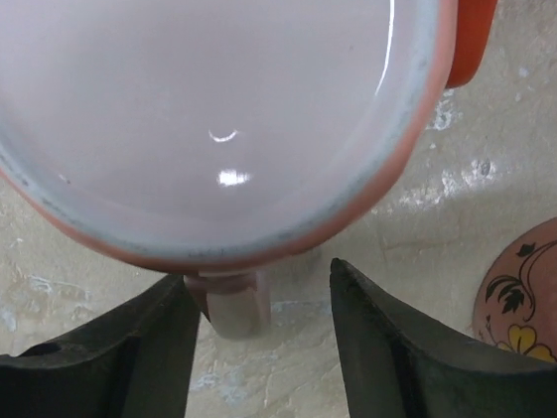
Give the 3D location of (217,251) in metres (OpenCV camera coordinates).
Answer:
(-0.010, 0.007, 0.071)

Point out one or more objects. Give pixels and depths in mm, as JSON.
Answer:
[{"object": "mug", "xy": [187, 92], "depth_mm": 62}]

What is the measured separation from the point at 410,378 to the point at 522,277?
0.101 meters

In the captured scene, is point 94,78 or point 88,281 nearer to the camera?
point 94,78

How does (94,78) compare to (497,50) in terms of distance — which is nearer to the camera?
(94,78)

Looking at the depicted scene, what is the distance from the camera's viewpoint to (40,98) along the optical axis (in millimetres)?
62

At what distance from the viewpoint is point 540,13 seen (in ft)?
0.465

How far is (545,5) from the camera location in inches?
5.56

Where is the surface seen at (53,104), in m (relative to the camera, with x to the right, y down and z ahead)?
(-0.033, -0.015, 0.063)

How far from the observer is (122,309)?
9.5cm

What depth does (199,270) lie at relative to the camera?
7.4 centimetres

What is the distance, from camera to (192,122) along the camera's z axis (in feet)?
0.208

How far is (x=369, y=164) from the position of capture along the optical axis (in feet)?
0.210

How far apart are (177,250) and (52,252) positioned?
0.383ft

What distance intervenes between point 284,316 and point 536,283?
0.089 metres

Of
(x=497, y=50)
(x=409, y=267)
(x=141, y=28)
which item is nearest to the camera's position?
(x=141, y=28)

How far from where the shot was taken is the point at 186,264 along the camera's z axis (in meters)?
0.072
